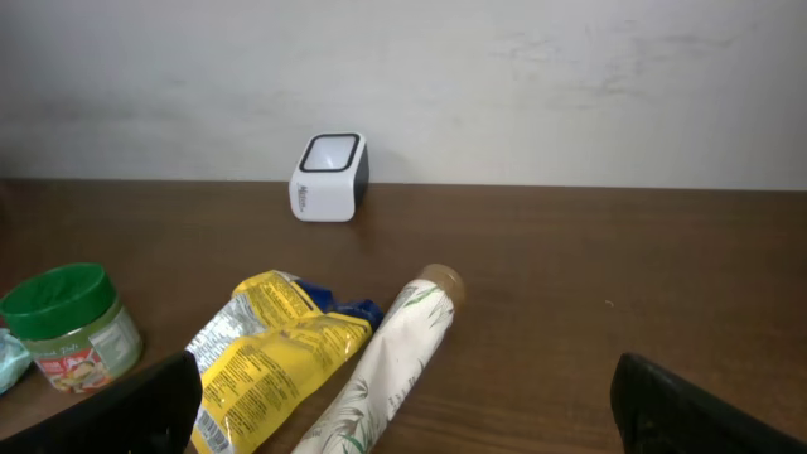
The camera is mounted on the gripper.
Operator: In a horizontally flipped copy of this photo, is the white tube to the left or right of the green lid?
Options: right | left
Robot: left
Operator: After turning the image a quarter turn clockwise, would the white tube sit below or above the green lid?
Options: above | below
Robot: below
